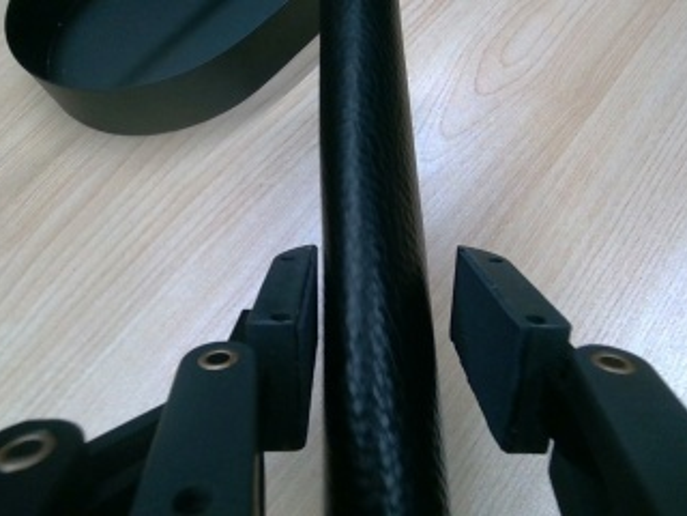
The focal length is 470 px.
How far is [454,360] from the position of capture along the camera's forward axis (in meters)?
0.167

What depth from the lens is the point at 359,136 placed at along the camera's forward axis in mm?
105

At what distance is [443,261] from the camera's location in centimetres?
18.4

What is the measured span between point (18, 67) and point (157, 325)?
0.641ft

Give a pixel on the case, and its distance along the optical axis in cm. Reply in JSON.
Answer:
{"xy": [370, 162], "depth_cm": 10.1}

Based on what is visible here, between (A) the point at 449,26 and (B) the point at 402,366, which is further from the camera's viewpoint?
(A) the point at 449,26

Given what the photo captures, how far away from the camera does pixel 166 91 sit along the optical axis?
0.210 meters

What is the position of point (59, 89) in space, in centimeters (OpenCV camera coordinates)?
(-13.2, -7.8, 21.3)

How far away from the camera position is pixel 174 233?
206mm

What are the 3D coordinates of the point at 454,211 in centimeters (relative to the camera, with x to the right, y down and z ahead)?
(4.5, -1.9, 19.2)

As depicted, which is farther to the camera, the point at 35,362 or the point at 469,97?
the point at 469,97

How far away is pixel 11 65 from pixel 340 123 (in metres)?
0.264

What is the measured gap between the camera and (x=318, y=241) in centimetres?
19.5

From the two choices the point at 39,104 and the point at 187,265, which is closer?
the point at 187,265

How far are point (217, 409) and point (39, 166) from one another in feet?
0.754

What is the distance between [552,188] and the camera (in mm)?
191

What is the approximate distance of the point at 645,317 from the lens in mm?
165

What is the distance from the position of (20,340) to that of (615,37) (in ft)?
0.983
